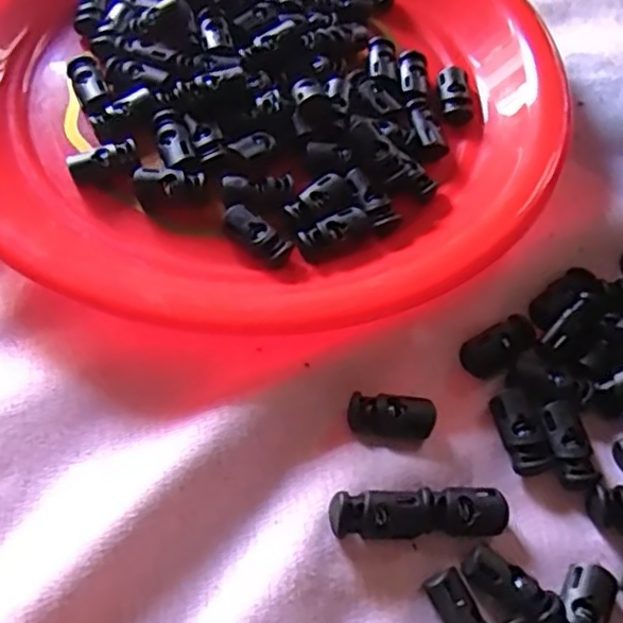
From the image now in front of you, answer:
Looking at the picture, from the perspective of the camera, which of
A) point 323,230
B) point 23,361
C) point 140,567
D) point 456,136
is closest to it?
point 140,567

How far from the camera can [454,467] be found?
23.2 cm

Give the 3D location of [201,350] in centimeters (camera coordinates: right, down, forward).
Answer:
(-3.6, 1.3, 22.9)

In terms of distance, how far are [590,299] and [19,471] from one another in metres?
0.202

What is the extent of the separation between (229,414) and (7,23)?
0.204 m

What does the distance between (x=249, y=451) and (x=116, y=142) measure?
0.133 m

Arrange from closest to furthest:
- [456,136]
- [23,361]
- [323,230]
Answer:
[23,361]
[323,230]
[456,136]

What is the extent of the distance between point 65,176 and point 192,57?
77 mm

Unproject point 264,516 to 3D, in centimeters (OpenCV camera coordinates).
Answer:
(-1.5, 6.4, 21.9)

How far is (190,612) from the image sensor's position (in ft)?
0.667

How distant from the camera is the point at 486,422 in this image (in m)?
0.245

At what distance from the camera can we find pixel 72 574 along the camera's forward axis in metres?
0.194

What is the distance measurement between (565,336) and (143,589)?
164 millimetres

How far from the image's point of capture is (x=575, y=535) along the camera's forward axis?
22.9 centimetres

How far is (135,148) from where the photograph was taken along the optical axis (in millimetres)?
273

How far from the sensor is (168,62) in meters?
0.292

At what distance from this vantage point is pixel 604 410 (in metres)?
0.249

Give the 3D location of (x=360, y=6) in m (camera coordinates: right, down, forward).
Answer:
(0.023, -0.144, 0.329)

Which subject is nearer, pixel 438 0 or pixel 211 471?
pixel 211 471

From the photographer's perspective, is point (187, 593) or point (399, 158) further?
point (399, 158)

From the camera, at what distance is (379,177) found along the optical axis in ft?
0.894

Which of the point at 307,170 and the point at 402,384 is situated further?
the point at 307,170

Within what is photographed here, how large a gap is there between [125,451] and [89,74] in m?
0.162
